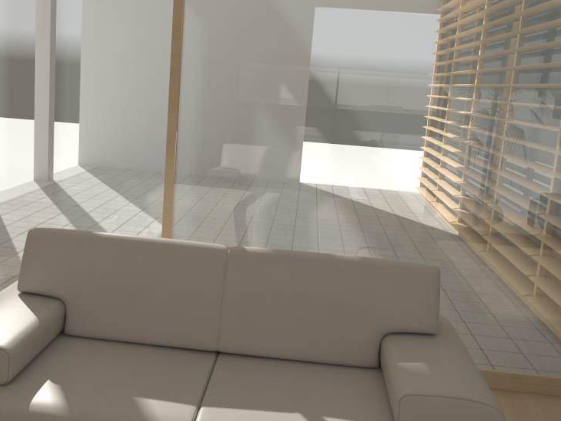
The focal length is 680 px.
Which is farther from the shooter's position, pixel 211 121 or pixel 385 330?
pixel 211 121

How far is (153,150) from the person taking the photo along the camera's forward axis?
362cm

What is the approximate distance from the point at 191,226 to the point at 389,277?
1.27 meters

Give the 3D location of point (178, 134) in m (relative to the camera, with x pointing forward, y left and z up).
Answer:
(3.58, 0.54, 0.40)

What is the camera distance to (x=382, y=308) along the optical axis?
2780mm

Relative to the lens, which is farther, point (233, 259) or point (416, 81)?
point (416, 81)

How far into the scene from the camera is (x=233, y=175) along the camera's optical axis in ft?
11.8

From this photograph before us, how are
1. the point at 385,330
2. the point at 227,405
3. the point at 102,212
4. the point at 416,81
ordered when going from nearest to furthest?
the point at 227,405 < the point at 385,330 < the point at 416,81 < the point at 102,212

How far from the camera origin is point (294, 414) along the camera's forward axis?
2.34 meters

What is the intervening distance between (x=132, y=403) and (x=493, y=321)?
214 centimetres

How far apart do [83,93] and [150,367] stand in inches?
65.8

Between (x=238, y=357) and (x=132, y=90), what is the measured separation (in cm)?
160

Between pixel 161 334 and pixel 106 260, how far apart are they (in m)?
0.39

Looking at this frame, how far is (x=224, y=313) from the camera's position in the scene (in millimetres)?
2785

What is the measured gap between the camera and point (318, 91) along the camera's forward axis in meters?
3.50

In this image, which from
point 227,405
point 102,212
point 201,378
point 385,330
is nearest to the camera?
point 227,405

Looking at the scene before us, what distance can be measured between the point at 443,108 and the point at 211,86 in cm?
119

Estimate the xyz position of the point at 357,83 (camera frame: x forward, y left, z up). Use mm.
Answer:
(3487, -388, 649)

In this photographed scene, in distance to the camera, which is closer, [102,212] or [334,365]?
[334,365]

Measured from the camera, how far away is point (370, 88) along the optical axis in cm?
349

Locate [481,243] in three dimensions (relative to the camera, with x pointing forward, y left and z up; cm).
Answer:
(361, -105, -17)

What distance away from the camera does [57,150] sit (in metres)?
3.65

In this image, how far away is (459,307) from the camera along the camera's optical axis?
367 centimetres
